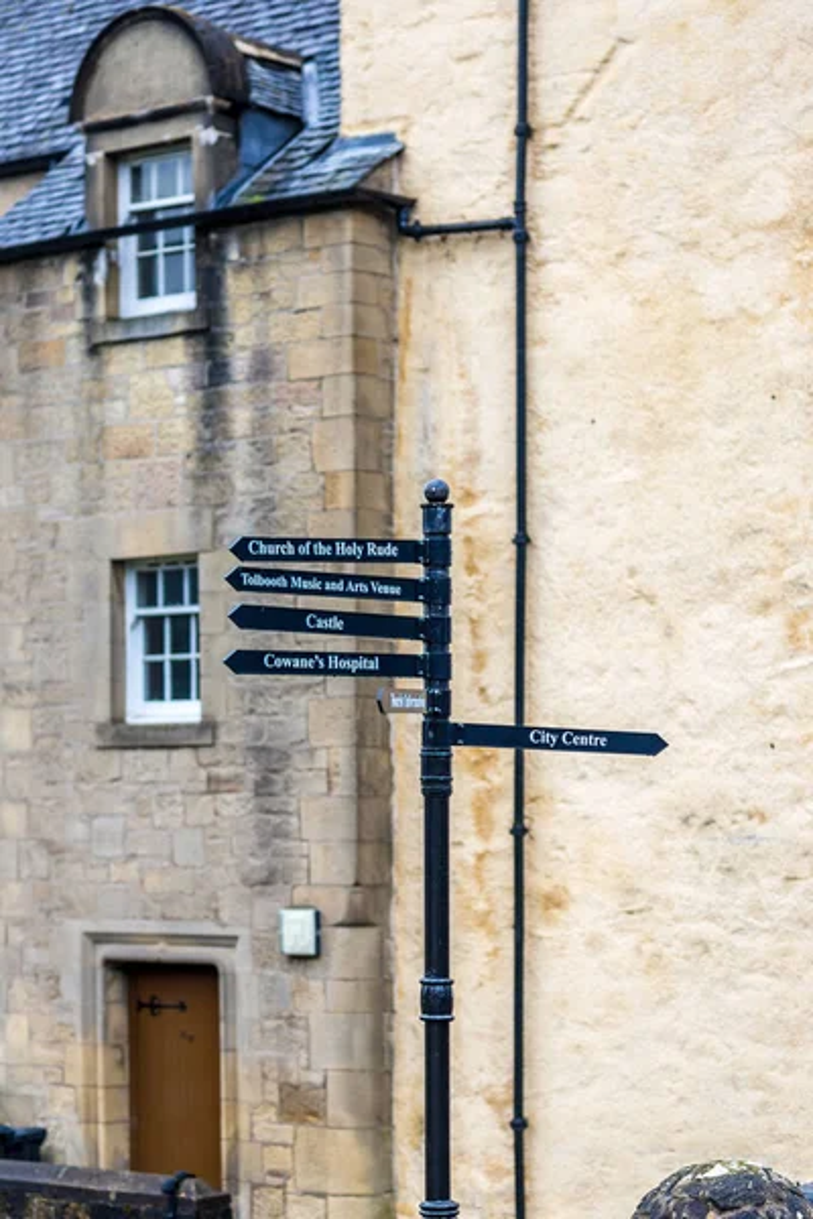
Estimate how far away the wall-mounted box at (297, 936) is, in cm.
1543.0
